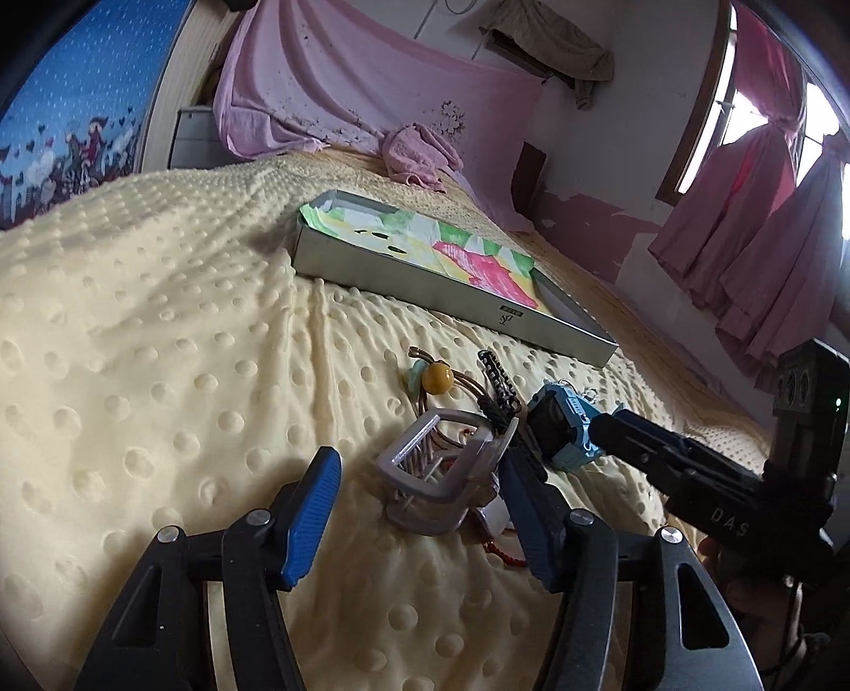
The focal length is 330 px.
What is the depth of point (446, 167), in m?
1.194
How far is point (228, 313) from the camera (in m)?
0.149
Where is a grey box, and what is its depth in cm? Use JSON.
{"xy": [574, 334], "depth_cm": 29.4}
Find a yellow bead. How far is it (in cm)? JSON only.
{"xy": [438, 377], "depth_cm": 17.8}
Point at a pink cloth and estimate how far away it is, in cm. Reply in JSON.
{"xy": [414, 152], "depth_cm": 109.1}
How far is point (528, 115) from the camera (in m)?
1.403
